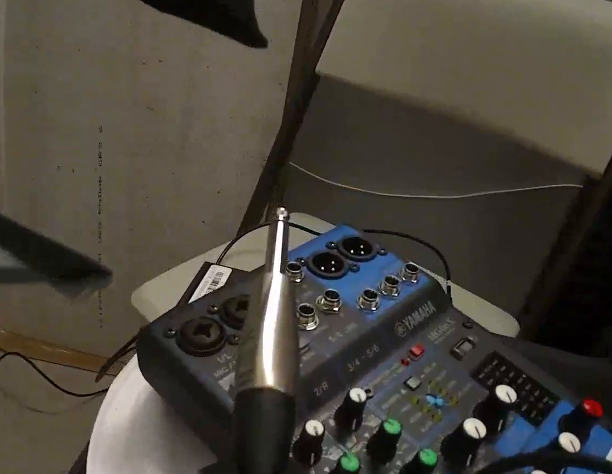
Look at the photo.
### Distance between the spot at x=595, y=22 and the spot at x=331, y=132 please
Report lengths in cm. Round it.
56 cm

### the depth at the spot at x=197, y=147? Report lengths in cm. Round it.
98 cm

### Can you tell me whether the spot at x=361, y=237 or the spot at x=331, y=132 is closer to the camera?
The spot at x=361, y=237

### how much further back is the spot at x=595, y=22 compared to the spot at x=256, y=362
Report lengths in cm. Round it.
55 cm

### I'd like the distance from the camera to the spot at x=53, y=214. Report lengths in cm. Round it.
106 cm

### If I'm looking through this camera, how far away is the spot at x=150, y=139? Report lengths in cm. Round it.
98 cm

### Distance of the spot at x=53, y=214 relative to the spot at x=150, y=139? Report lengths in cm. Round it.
28 cm

